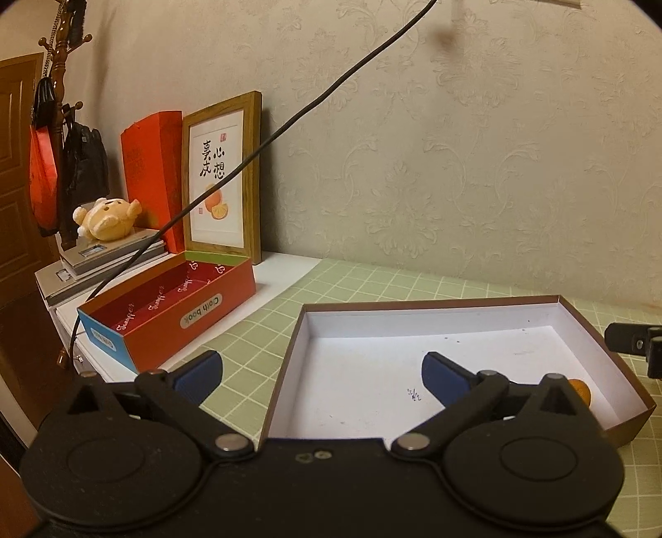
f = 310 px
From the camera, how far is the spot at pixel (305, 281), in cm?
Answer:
Around 50 centimetres.
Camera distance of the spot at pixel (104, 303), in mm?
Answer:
Roughly 395 millimetres from the viewpoint.
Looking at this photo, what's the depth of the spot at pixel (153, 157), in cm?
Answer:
Depth: 64 centimetres.
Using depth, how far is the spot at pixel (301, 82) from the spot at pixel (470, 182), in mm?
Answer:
Approximately 355 millimetres.
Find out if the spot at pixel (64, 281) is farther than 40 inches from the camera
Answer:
no
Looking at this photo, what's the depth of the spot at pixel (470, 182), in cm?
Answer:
Looks like 43 centimetres.
